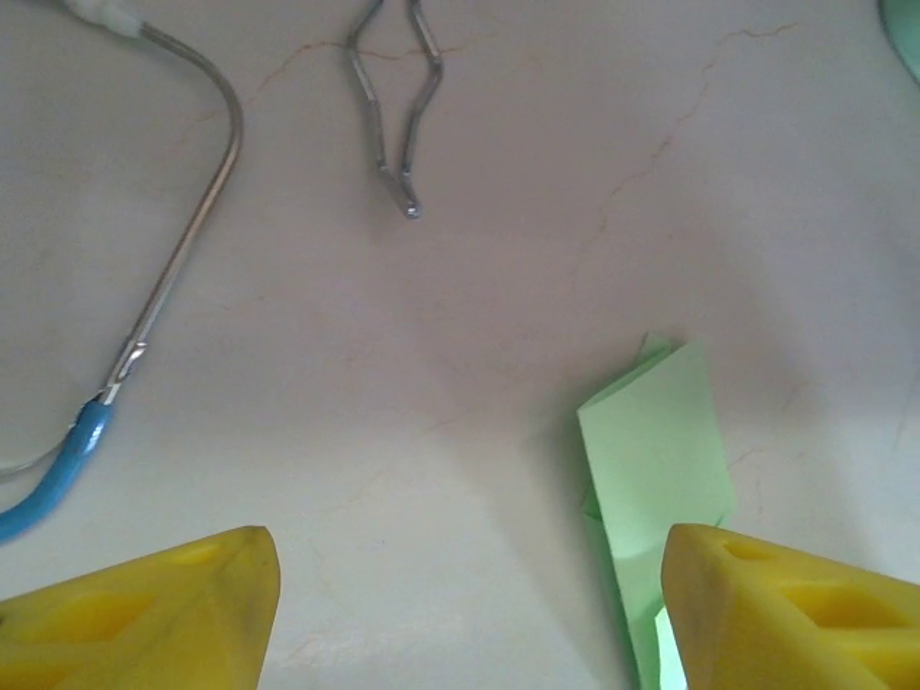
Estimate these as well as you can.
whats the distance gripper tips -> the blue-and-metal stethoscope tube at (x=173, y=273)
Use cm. Approximately 16.8 centimetres.
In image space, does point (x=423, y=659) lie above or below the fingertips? Below.
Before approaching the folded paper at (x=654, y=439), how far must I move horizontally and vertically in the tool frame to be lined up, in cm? 9.8 centimetres to the right, 10.0 centimetres down.
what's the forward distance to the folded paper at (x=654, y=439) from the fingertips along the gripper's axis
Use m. Approximately 0.175 metres.
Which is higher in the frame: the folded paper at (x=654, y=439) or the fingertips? The folded paper at (x=654, y=439).
